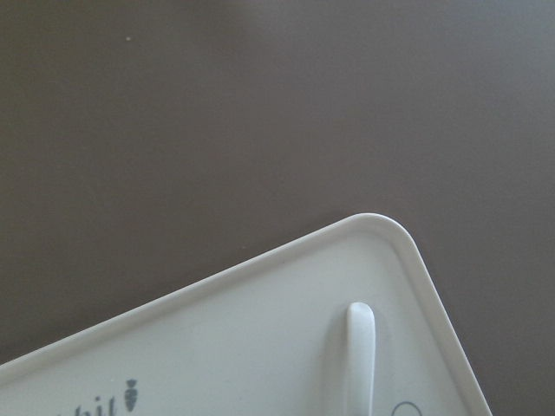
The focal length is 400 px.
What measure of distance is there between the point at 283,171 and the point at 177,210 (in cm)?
7.4

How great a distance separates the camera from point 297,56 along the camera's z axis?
0.289m

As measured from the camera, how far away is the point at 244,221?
0.263 metres

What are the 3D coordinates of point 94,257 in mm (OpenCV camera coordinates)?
(-112, 29, 246)

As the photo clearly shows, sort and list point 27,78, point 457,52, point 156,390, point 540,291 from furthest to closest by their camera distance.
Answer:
point 457,52
point 540,291
point 27,78
point 156,390

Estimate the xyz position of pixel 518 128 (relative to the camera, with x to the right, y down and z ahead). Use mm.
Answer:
(183, -62, 307)

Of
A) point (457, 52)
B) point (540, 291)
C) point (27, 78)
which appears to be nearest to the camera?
point (27, 78)

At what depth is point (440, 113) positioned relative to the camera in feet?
0.981

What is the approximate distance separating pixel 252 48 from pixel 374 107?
0.315 ft

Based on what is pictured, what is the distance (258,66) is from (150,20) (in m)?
0.080

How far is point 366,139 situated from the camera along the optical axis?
0.939 ft

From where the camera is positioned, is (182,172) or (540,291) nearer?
(182,172)

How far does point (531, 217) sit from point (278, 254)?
19.1 centimetres

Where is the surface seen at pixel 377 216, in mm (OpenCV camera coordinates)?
(66, 4, 268)

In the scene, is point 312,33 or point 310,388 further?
point 312,33

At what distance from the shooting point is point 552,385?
27.6 centimetres

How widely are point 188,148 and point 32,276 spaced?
0.121m

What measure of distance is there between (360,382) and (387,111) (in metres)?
0.186

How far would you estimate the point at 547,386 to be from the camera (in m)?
0.276

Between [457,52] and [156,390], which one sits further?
[457,52]

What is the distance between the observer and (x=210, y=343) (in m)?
0.244

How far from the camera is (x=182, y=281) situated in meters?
0.251

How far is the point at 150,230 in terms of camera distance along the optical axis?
254 millimetres
